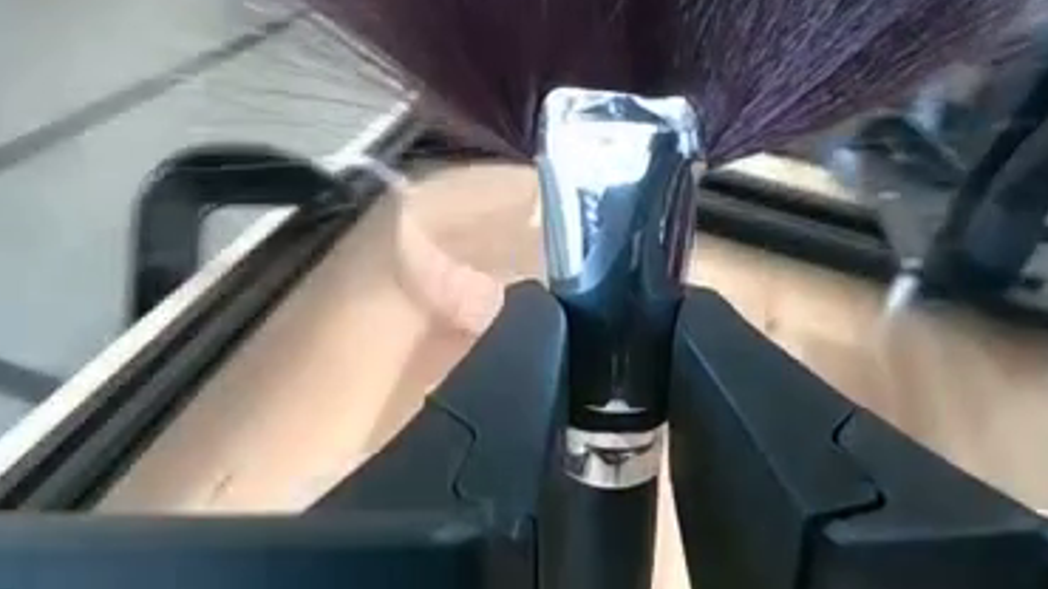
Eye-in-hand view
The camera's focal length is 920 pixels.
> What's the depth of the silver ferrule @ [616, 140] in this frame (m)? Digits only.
0.098
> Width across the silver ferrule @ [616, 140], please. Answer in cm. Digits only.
1.5
